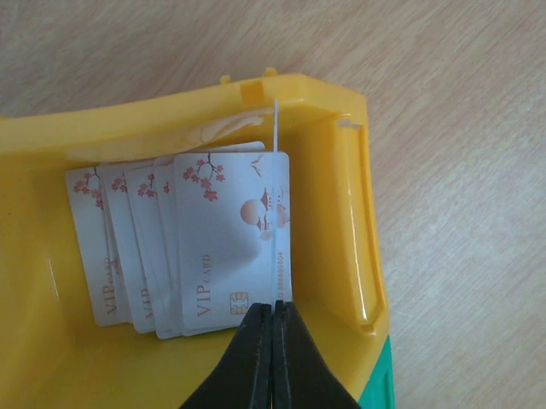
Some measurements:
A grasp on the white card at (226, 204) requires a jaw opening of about 54 mm.
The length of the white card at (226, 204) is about 87 mm.
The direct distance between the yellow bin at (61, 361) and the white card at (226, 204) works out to 115 mm.
